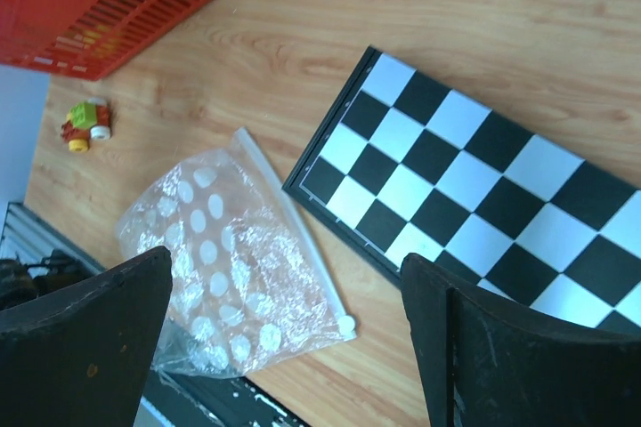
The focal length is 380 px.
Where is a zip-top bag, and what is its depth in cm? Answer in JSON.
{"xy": [222, 268], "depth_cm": 45.3}
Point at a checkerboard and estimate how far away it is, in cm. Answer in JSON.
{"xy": [497, 170], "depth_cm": 28.7}
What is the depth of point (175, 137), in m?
0.525
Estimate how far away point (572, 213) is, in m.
0.262
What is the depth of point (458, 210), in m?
0.300
